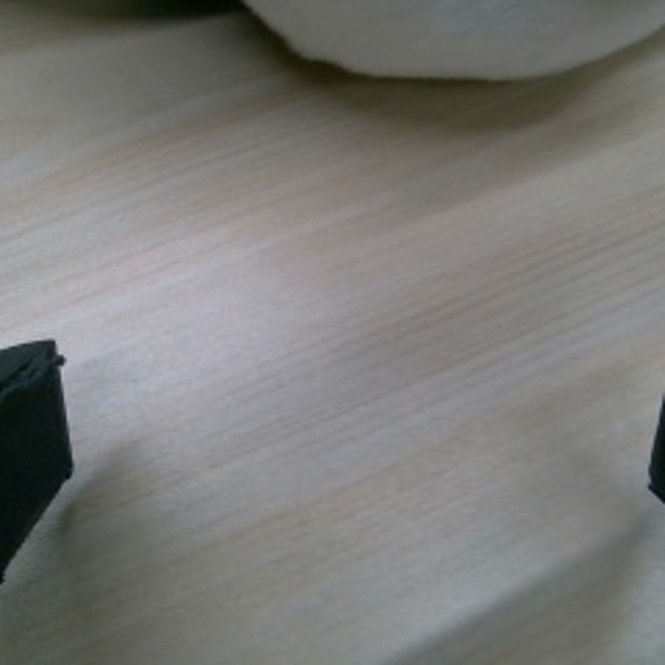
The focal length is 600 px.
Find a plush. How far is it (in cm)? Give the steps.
Location: (494, 40)
Opposite edges: (286, 40), (638, 40)
Apparent span = 638 - 286 = 352 px
True span ≈ 6.8 cm
Depth = focal length * true span / apparent span = 600 * 6.8 / 352 = 11.6 cm
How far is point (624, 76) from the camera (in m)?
0.15
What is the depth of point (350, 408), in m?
0.11
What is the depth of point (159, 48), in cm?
14.9
